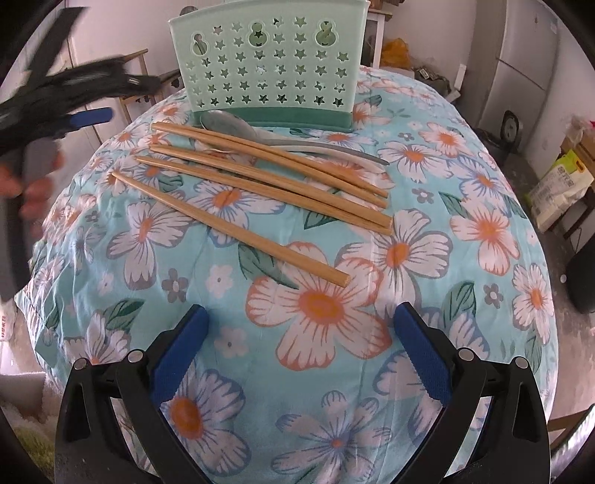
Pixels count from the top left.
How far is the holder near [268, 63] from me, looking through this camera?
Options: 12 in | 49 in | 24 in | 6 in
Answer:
6 in
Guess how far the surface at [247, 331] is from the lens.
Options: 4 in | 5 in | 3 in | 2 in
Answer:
4 in
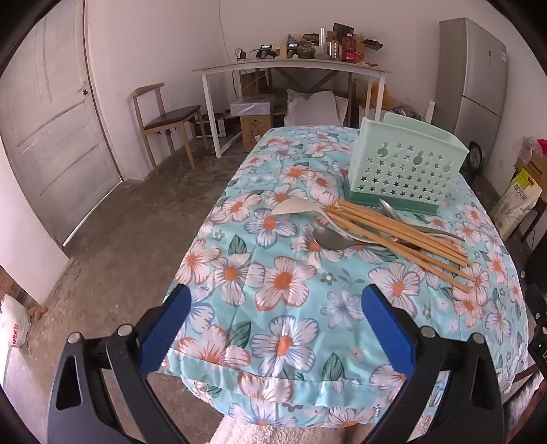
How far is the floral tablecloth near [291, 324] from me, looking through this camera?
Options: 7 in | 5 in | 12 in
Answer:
7 in
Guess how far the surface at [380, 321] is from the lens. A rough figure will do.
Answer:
3 in.
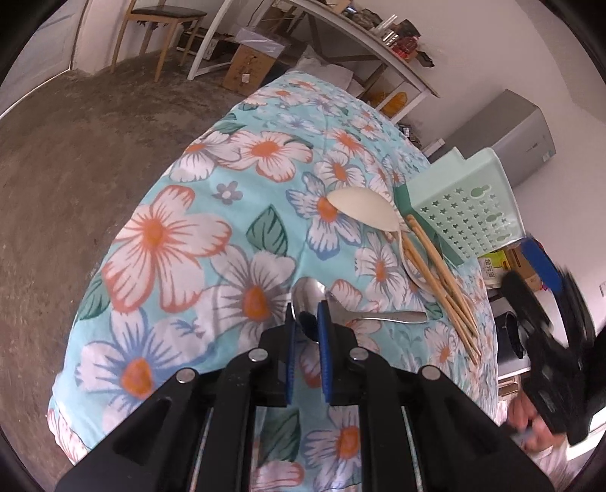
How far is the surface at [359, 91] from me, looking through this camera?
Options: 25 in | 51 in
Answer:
51 in
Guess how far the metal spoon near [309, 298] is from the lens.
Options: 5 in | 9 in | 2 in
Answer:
5 in
